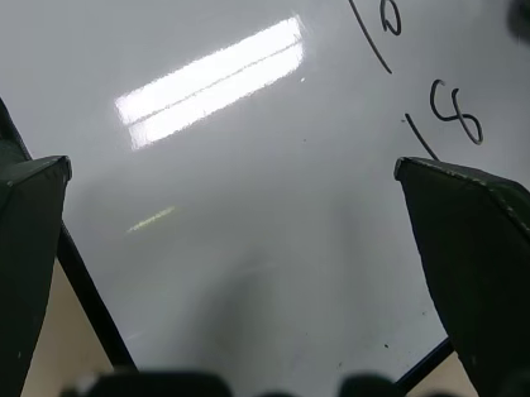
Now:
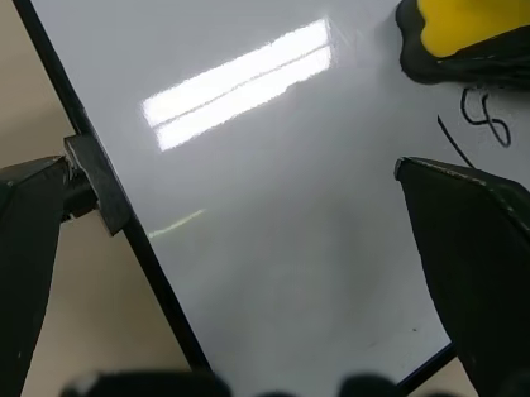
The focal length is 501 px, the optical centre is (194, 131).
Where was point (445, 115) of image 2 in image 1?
[414, 112]
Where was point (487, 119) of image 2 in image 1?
[458, 114]
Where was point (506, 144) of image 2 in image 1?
[477, 141]
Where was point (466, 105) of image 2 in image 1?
[435, 100]
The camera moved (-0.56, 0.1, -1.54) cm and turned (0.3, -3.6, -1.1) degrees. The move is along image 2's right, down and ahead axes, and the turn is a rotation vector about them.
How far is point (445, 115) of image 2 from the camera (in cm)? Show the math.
In image 1: (414, 112)
Lens distortion: small
Without the rotation = (414, 112) rotated by (-0.3, 3.6, 1.1) degrees = (453, 119)
Shift in x = 453 - 445 = 8 px, too small to triangulate
Depth by eye ≈ 17.5 cm
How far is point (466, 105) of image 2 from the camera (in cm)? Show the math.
In image 1: (435, 100)
Lens distortion: small
Without the rotation = (435, 100) rotated by (-0.3, 3.6, 1.1) degrees = (475, 107)
Shift in x = 475 - 466 = 9 px, too small to triangulate
Depth by eye ≈ 17.8 cm
